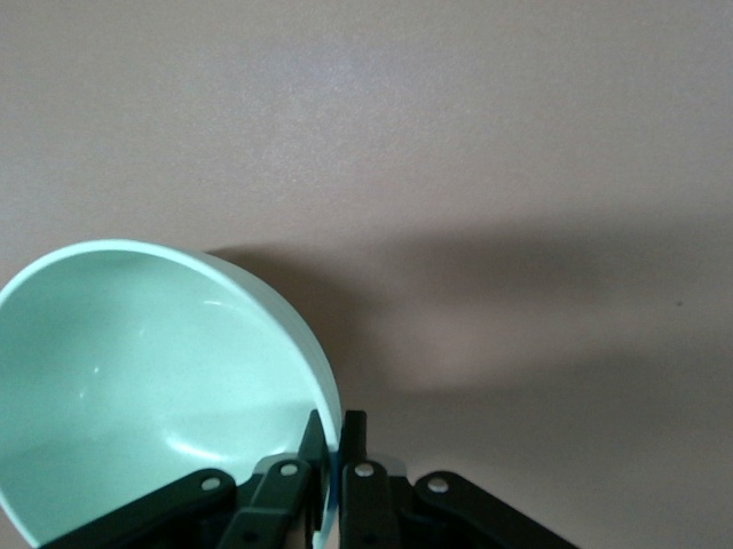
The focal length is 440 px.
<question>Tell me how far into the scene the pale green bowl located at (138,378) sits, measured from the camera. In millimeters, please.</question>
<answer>184</answer>
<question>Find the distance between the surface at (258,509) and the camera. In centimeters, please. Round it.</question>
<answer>10</answer>
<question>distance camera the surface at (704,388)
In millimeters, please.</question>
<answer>171</answer>
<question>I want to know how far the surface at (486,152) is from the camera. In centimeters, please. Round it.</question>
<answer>17</answer>
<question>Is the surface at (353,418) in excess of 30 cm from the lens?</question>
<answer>No.</answer>
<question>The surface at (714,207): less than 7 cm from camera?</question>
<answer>No.</answer>
